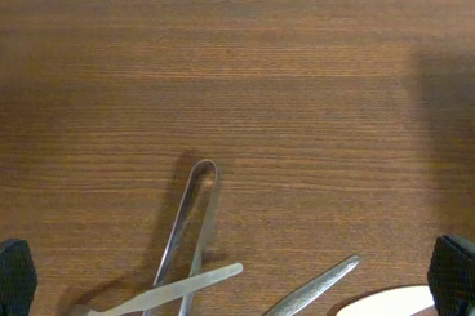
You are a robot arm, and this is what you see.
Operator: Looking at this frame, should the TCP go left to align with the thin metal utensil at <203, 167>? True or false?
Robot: True
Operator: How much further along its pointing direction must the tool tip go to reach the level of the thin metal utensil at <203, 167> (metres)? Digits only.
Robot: 0.215
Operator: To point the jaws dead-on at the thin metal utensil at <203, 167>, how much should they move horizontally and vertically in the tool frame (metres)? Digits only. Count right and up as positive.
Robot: [-0.026, -0.117]
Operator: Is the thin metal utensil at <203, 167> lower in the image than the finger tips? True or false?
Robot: False
